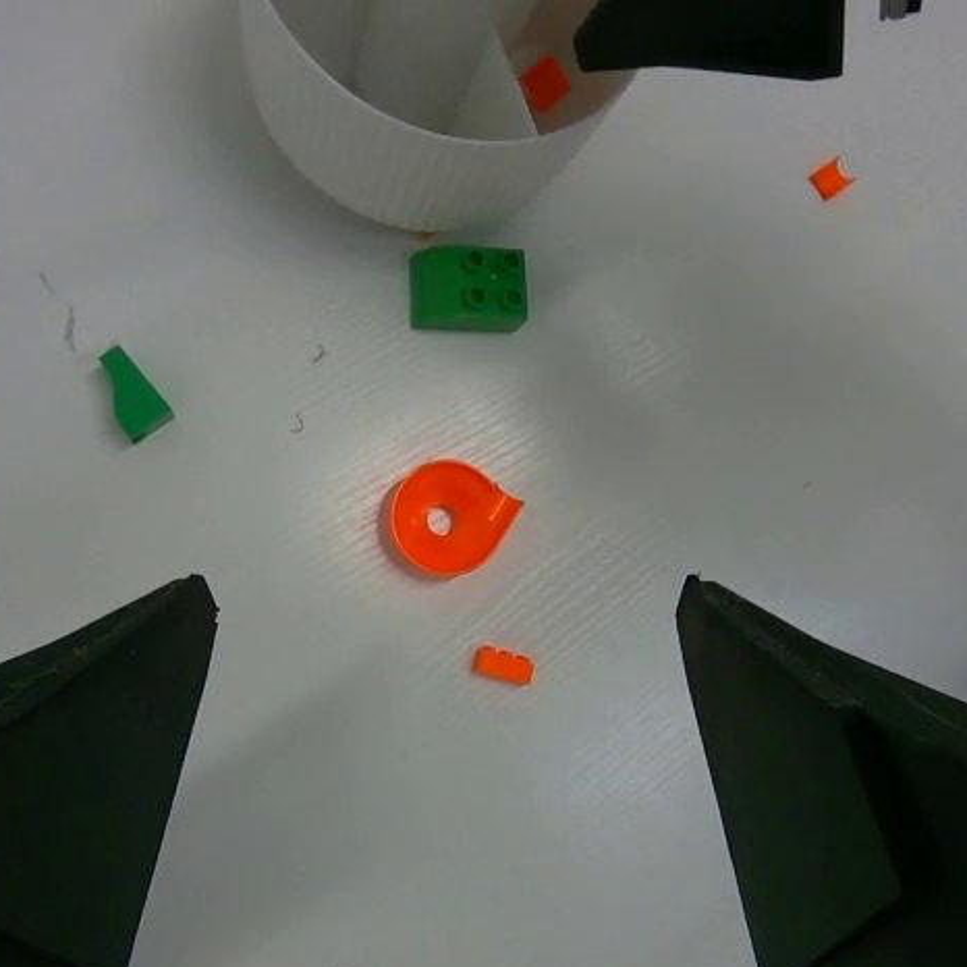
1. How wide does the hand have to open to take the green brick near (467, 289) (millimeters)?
35
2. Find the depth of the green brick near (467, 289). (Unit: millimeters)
341
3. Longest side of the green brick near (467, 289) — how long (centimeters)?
4.9
